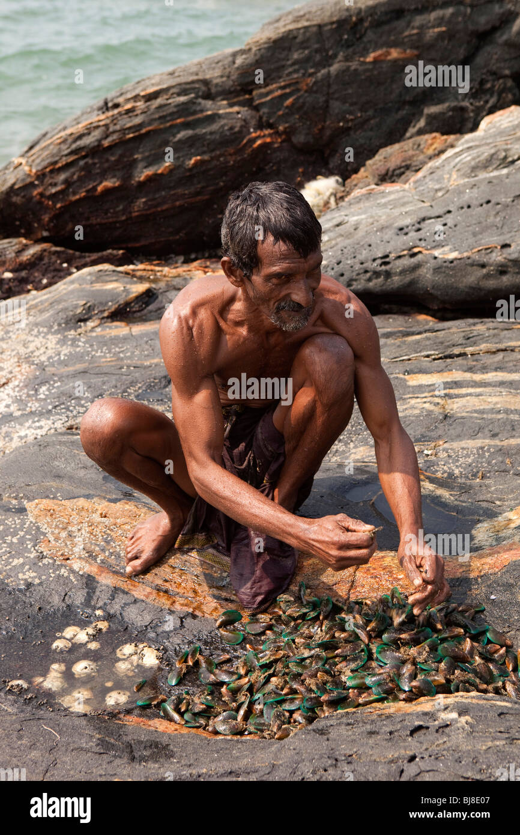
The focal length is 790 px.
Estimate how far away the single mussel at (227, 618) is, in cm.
358.0
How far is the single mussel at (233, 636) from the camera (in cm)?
349.4
